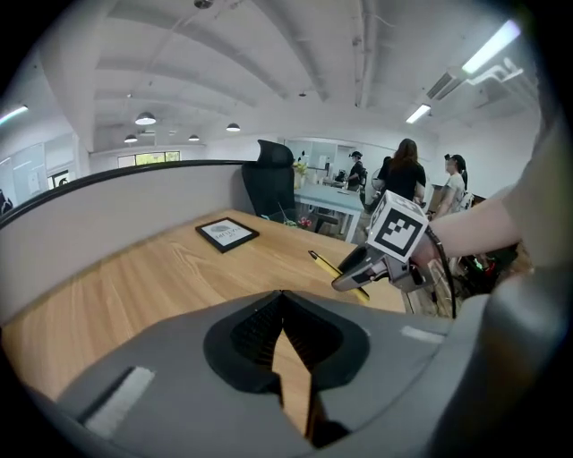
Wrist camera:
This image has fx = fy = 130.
lens-to-knife at <334, 270> distance: 0.24 m
the surface at <326, 114> / the knife at <334, 270> distance: 5.63 m
distance from camera to the surface at <350, 139>: 3.93 m
straight-line distance the surface at <290, 165> to the surface at <203, 186>: 0.67 m
farther from camera (the surface at <326, 114> vs the surface at <203, 186>): The surface at <326, 114>
the surface at <290, 165> z-depth: 1.00 m
estimated 3D distance, the surface at <275, 202> to the surface at <366, 156>: 4.86 m
